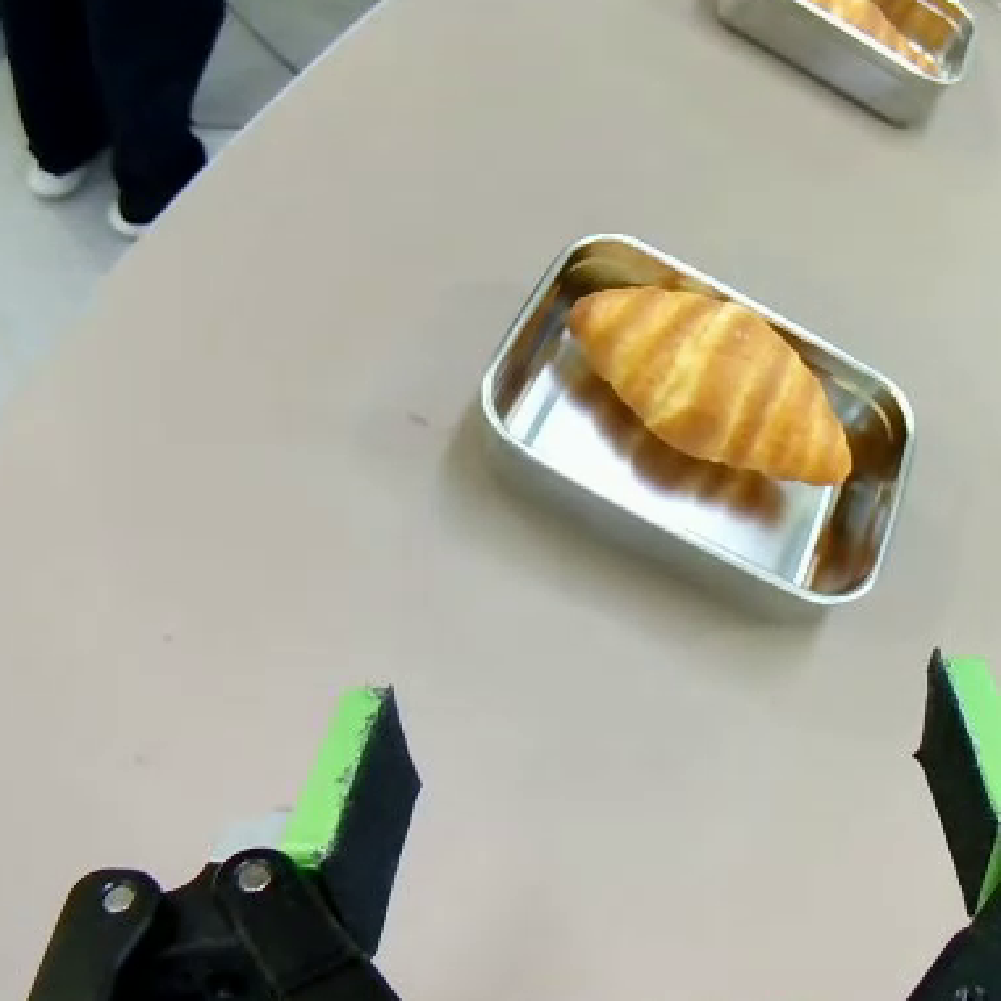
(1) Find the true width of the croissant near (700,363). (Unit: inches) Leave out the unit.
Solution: 2.8
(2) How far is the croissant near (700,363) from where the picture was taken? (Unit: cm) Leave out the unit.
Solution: 42.1
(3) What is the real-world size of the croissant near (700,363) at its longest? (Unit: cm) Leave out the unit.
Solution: 12.3
